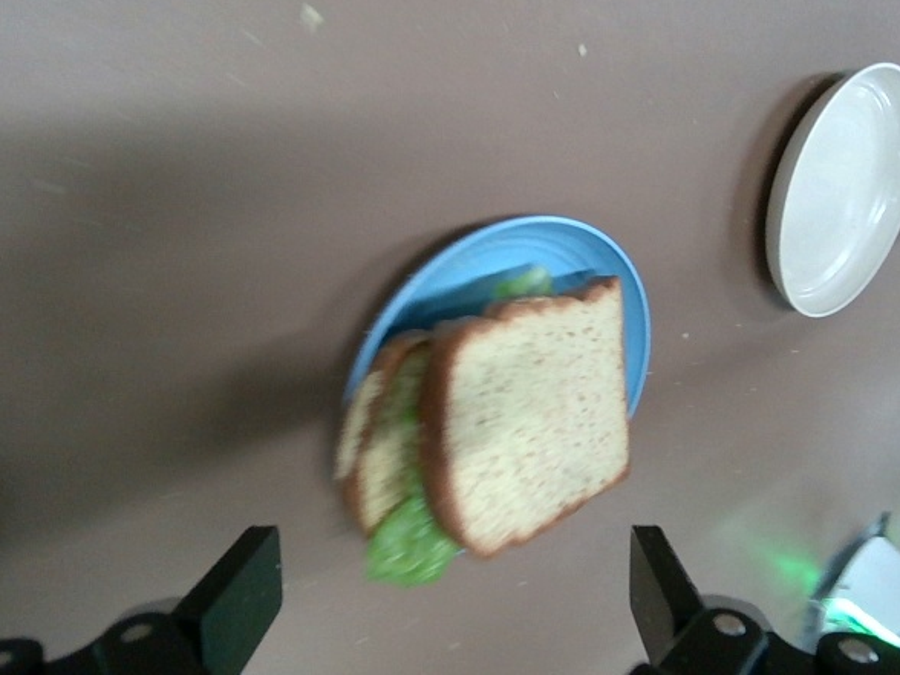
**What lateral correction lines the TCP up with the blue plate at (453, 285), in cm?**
1.1 centimetres left

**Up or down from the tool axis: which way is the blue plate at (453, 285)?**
up

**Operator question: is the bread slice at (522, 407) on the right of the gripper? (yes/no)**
yes

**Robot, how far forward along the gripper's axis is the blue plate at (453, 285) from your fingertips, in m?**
roughly 0.145 metres

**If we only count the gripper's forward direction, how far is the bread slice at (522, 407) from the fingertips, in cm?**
roughly 11.4 centimetres

